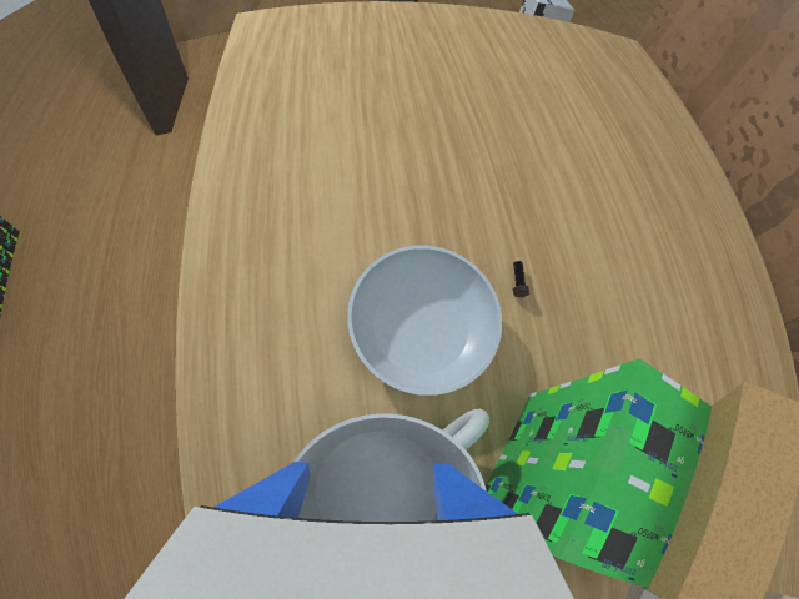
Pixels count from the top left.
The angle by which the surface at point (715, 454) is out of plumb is 24°.
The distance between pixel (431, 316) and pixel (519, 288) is 2.8 inches.
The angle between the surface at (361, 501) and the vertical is 90°.
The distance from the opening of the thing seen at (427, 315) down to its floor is 0.9 inches.
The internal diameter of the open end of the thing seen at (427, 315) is 3.8 inches.
